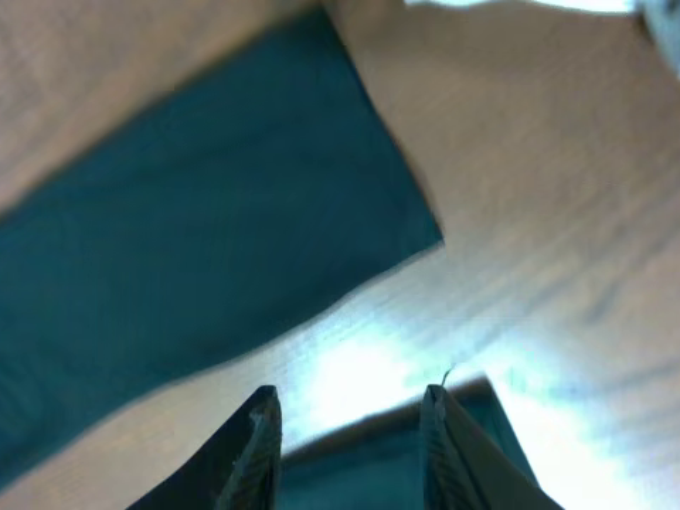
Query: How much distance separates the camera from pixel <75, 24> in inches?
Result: About 9.0 in.
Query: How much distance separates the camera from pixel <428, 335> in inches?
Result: About 9.3 in.
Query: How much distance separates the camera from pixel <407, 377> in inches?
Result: About 9.6 in.
